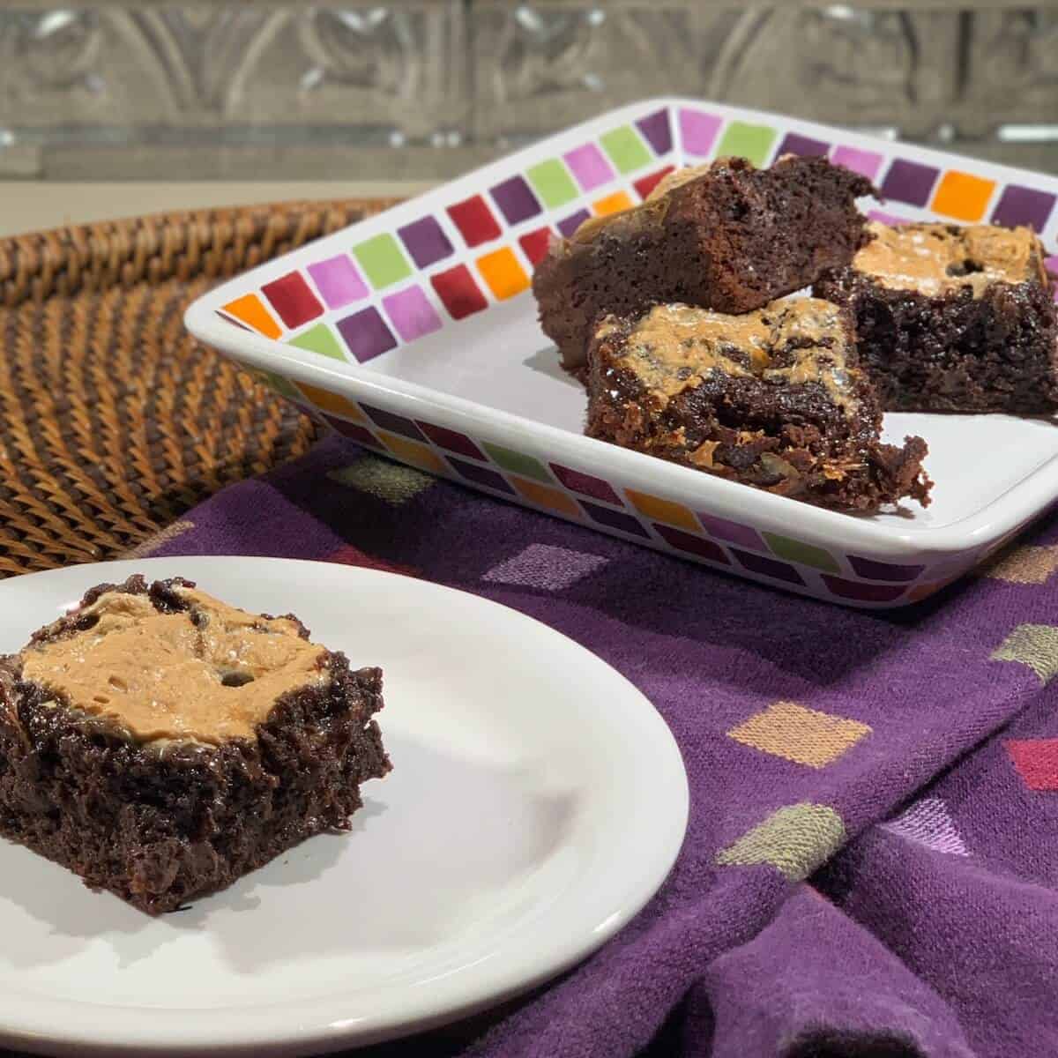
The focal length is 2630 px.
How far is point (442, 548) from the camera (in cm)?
54.1
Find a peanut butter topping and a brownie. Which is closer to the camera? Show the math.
Peanut butter topping: at (176, 666), depth ≈ 43.2 cm
Brownie: at (752, 403), depth ≈ 53.0 cm
Comparison: 43.2 < 53.0
Closer to the camera: peanut butter topping
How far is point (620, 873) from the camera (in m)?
0.41
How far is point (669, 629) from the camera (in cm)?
50.8
